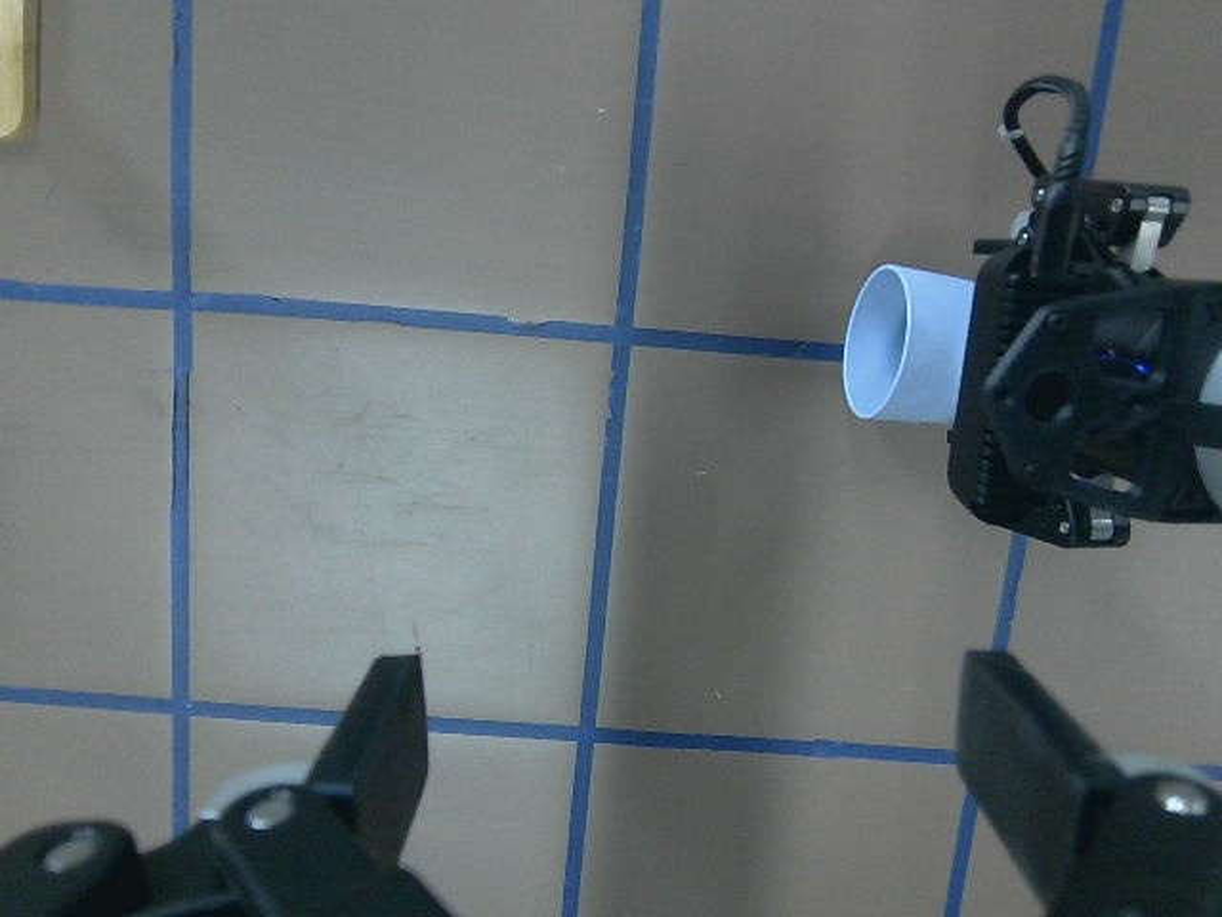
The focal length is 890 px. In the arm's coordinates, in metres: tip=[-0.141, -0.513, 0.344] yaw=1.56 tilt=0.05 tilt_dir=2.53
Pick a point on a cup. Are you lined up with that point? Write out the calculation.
Cup: at (905, 383)
Spot straight below the gripper: (643, 424)
Error right in the image: about 0.124 m
Error up in the image: about 0.027 m
Image right, in the arm's axes = (cos(yaw), sin(yaw)) = (cos(1.56), sin(1.56)) = (0.011, 1.000)
Image up, in the arm's axes = (-sin(yaw), cos(yaw)) = (-1.000, 0.011)
Move = error right * image right + error up * image up = 0.124 * (0.011, 1.000) + 0.027 * (-1.000, 0.011) = (-0.026, 0.124) m
Goal = tip + move = (-0.141, -0.513) + (-0.026, 0.124) = (-0.167, -0.389) m
Distance to move = sqrt((-0.026)^2 + 0.124^2) = 0.127 m
Lined up (within 0.02 m)? 0.127 >= 0.02, so no
